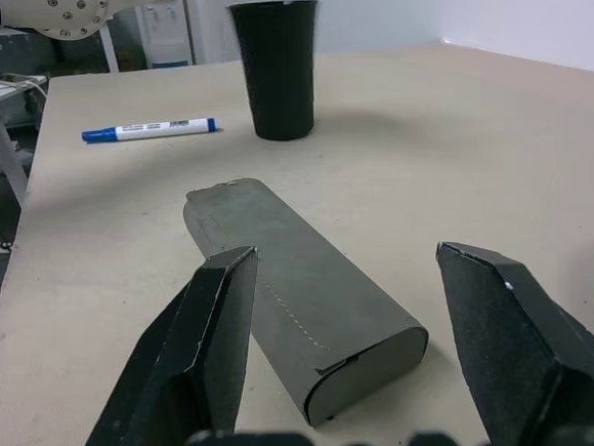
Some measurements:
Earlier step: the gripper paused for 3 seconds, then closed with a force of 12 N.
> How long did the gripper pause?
3 seconds
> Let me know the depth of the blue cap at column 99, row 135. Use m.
About 0.398 m from the camera.
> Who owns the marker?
I can't tell from the photo who owns the marker.
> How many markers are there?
One marker
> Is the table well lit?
Yes, the table is lit well enough to see the objects on it clearly.
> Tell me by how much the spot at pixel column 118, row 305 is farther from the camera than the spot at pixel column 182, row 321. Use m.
Just about 0.139 m.
